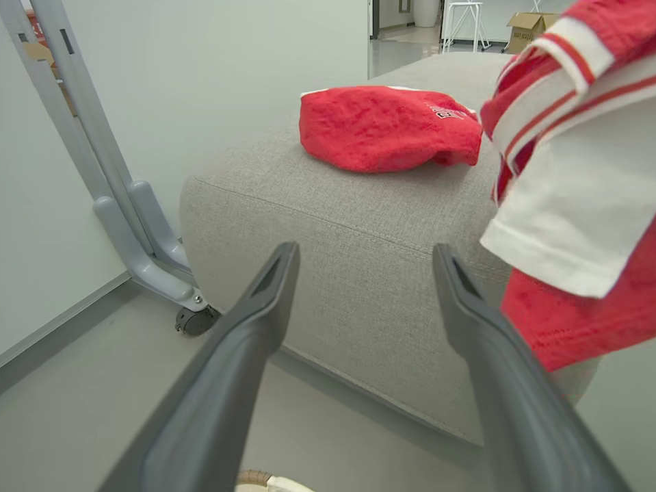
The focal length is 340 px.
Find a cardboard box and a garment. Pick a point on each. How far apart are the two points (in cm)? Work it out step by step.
Cardboard box: pixel (528, 22), depth ~ 250.9 cm
Garment: pixel (375, 128), depth ~ 36.5 cm
Difference across the image ~ 199.6 cm
Depth difference = 250.9 - 36.5 = 214.4 cm
Distance = sqrt(difference across the image**2 + depth difference**2) = sqrt(199.6**2 + 214.4**2) = 292.9 cm
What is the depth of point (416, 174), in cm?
36.6
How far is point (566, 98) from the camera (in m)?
0.150
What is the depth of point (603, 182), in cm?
15.1
